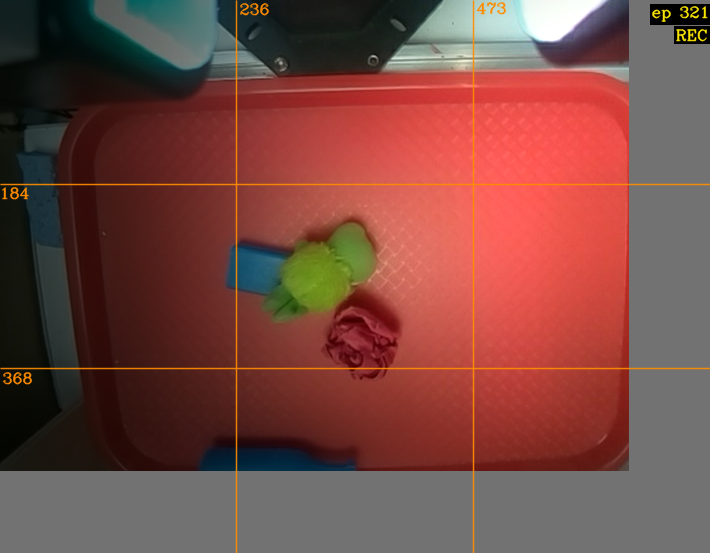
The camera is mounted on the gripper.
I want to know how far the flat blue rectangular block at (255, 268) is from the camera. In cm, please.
28.1

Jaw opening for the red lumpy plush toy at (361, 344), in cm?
4.7

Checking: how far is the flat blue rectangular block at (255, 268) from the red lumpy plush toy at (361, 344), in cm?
8.6

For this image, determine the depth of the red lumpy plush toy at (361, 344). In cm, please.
26.0

